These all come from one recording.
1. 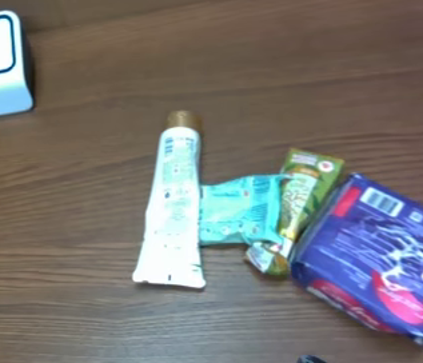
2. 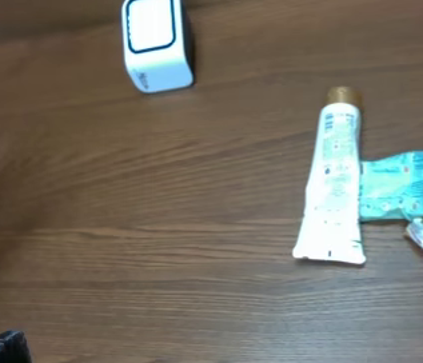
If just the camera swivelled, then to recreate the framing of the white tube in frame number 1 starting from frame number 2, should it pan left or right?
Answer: right
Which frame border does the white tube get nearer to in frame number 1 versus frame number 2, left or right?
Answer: left
